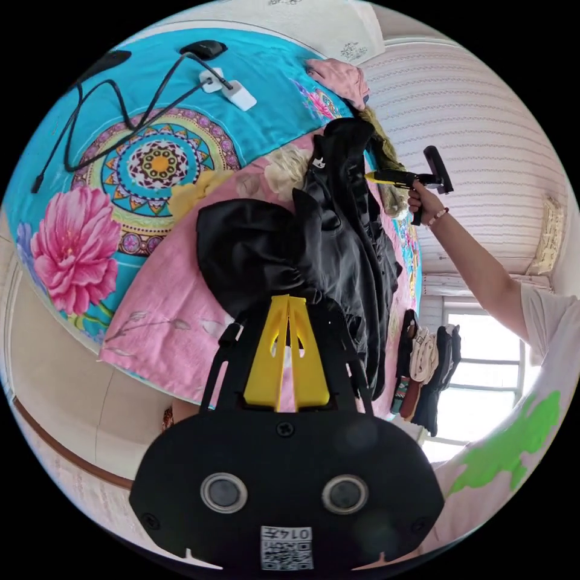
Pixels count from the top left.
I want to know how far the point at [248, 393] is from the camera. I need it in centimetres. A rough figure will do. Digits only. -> 6
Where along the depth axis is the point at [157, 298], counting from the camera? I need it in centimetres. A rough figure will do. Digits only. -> 11
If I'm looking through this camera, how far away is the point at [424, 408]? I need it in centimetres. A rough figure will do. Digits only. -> 67
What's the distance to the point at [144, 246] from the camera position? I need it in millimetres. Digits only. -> 102
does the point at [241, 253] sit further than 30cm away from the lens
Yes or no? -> No.
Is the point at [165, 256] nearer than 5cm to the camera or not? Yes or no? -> No.
